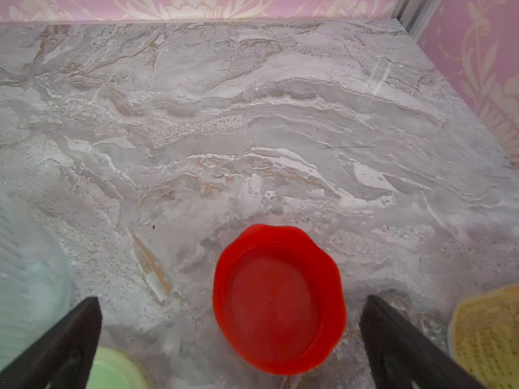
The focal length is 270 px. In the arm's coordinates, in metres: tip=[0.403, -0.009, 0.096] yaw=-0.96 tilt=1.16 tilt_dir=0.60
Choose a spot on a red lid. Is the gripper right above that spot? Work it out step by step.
Red lid: pixel (278, 292)
Spot straight below the gripper: (226, 340)
Error right in the image ~ 0.033 m
Error up in the image ~ 0.027 m
Image right, in the arm's axes = (cos(yaw), sin(yaw)) = (cos(-0.96), sin(-0.96)) = (0.574, -0.819)
Image up, in the arm's axes = (-sin(yaw), cos(yaw)) = (0.819, 0.574)
Move = error right * image right + error up * image up = 0.033 * (0.574, -0.819) + 0.027 * (0.819, 0.574) = (0.041, -0.012) m
Goal = tip + move = (0.403, -0.009) + (0.041, -0.012) = (0.444, -0.021) m
Length of the move = sqrt(0.041**2 + (-0.012)**2) = 0.043 m
Lined up (within 0.02 m)? 0.043 >= 0.02, so no
